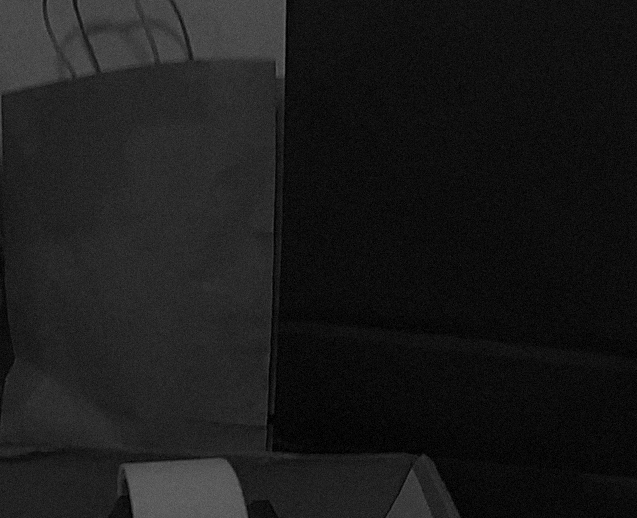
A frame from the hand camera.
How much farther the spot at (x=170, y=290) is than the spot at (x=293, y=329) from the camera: 5cm.
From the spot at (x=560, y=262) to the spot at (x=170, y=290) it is 22cm.
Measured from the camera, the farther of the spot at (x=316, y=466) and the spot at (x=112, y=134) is the spot at (x=112, y=134).
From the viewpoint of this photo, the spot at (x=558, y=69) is 28cm away.
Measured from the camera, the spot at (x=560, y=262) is 29cm away.
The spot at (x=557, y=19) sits 28cm from the camera.
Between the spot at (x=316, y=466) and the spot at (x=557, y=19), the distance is 25cm.
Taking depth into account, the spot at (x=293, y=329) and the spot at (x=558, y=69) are 18cm apart.
